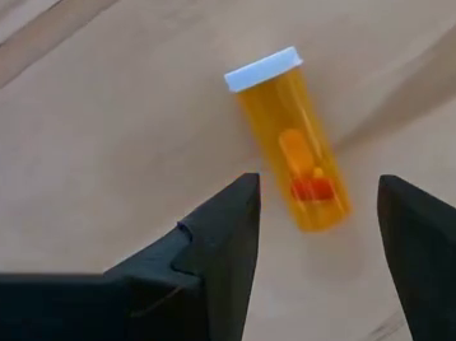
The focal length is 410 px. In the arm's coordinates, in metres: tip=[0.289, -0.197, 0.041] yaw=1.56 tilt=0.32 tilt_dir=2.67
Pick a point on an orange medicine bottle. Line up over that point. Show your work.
Orange medicine bottle: at (289, 139)
Spot straight below the gripper: (300, 168)
Gap right in the image ≈ -0.004 m
Gap up in the image ≈ 0.011 m
Image right, in the arm's axes = (cos(yaw), sin(yaw)) = (cos(1.56), sin(1.56)) = (0.011, 1.000)
Image up, in the arm's axes = (-sin(yaw), cos(yaw)) = (-1.000, 0.011)
Move = gap right × image right + gap up × image up = -0.004 × (0.011, 1.000) + 0.011 × (-1.000, 0.011) = (-0.011, -0.004) m
New position = tip + move = (0.289, -0.197) + (-0.011, -0.004) = (0.278, -0.201) m
Distance to move = √((-0.011)² + (-0.004)²) = 0.012 m
Lined up before moving (within 0.02 m)? 0.012 < 0.02, so yes
